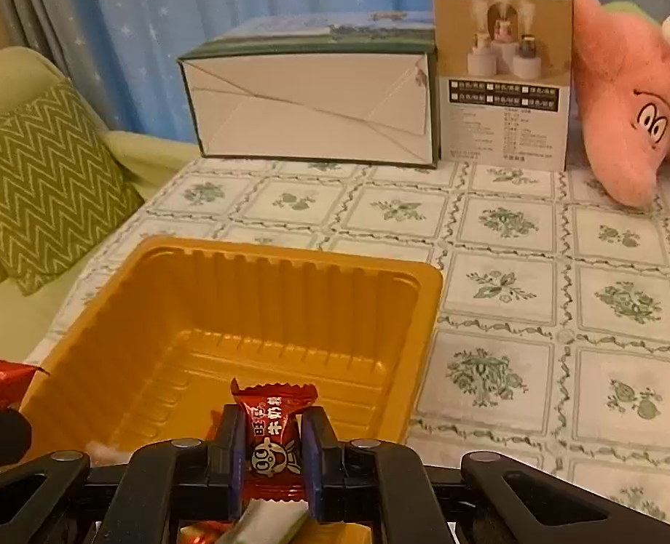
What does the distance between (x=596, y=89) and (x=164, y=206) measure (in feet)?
1.493

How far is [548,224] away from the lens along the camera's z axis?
452mm

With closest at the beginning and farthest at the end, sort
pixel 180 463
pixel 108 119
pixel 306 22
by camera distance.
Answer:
1. pixel 180 463
2. pixel 306 22
3. pixel 108 119

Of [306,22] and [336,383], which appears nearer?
[336,383]

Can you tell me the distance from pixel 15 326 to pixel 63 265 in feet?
0.604

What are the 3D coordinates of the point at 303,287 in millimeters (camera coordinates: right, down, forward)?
(-20, 10, 350)

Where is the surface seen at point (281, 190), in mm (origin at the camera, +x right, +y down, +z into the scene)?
(-53, -82, 540)

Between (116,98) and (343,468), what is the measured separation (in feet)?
4.601

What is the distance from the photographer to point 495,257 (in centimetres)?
42.5

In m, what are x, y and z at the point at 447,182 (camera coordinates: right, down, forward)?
(0.111, -0.087, 0.521)

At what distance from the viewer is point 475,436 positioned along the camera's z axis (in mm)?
303

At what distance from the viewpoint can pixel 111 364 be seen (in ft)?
1.080

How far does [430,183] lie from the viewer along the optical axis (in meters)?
0.521

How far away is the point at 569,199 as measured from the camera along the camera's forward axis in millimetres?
480

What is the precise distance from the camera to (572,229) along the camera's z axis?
44.2 centimetres

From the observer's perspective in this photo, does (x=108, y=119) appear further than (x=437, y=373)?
Yes

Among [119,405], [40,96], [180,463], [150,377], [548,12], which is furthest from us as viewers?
[40,96]

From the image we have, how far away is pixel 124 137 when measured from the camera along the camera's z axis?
3.867 feet

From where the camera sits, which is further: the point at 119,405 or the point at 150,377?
the point at 150,377

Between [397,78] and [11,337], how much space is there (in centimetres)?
85.3

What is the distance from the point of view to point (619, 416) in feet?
0.971

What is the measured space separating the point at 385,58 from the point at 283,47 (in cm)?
10.9

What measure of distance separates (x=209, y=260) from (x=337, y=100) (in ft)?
0.828
